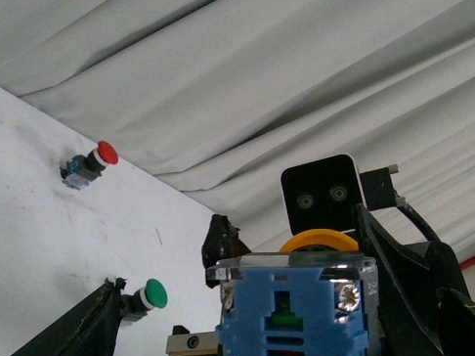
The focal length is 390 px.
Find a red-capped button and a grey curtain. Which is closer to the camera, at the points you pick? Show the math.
Red-capped button: pixel (105, 154), depth ≈ 52.9 cm
Grey curtain: pixel (338, 51), depth ≈ 64.4 cm
Compare the depths: 52.9 < 64.4
Closer: red-capped button
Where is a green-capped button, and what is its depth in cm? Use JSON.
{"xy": [154, 292], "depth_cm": 46.2}
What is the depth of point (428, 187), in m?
1.191
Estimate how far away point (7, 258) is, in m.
0.394
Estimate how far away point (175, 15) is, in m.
0.488
